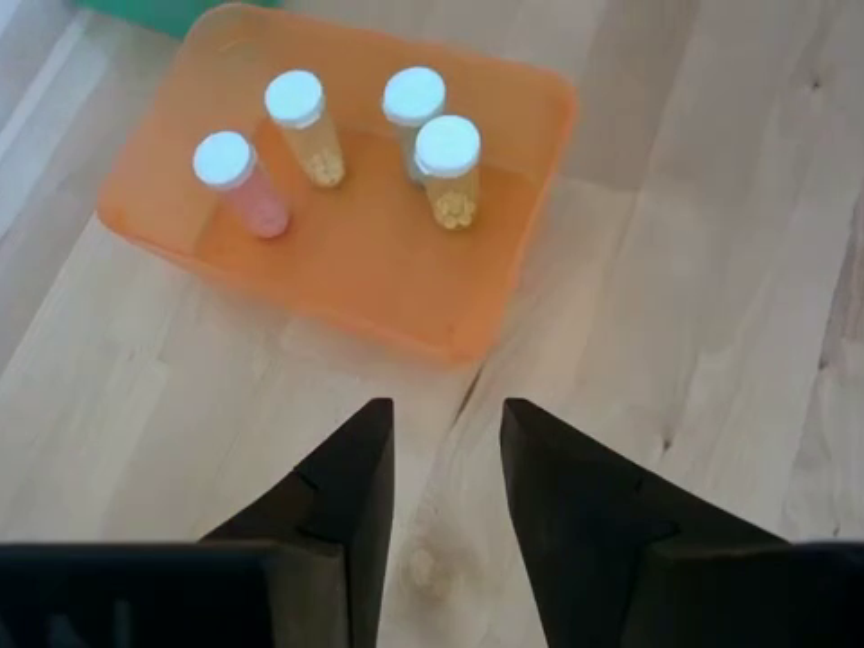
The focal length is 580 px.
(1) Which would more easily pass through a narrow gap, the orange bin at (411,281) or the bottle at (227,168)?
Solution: the bottle
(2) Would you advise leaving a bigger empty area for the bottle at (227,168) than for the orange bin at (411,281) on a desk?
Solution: no
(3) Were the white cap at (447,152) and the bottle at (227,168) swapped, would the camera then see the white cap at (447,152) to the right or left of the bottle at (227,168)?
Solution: left
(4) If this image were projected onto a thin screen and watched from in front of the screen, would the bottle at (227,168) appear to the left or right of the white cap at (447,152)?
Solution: left
